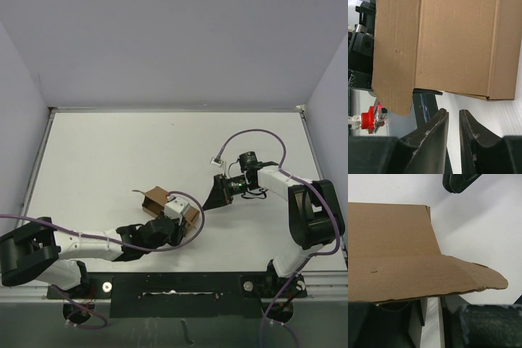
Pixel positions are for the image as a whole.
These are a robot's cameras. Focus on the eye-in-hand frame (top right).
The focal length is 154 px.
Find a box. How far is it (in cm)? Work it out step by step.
Location: (461, 47)
Endpoints: (373, 57), (518, 57)
Size in pixels = 518 - 373 = 145 px
Real size ~ 17.6 cm
Depth = focal length * real size / size in pixels = 154 * 17.6 / 145 = 18.7 cm
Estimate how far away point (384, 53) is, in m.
0.183
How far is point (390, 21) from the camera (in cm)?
17.6
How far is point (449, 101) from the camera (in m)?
0.320
